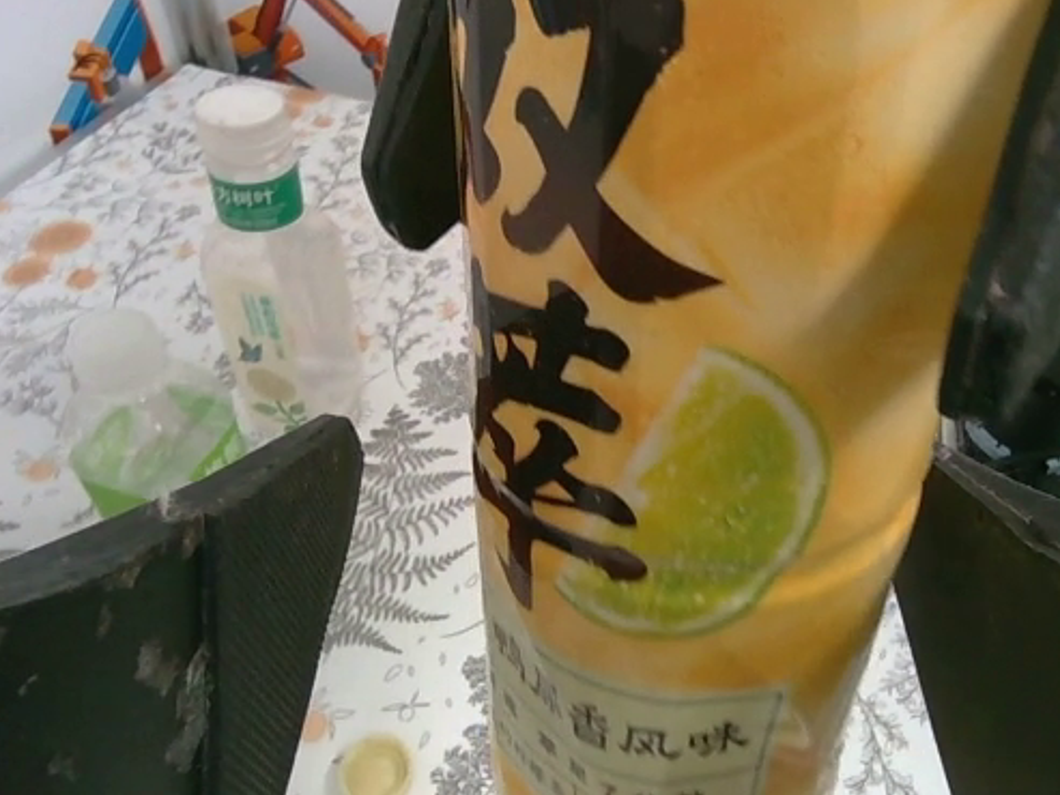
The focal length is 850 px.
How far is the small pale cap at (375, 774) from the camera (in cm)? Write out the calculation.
Actual span ~ 3.1 cm
Edge pixels: (338, 774), (409, 774)
Apparent span = 409 - 338 = 71 px
Depth = focal length * actual span / apparent span = 850 * 3.1 / 71 = 37.1 cm
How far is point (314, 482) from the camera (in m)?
0.127
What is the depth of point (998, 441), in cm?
51.0
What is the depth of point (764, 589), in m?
0.093
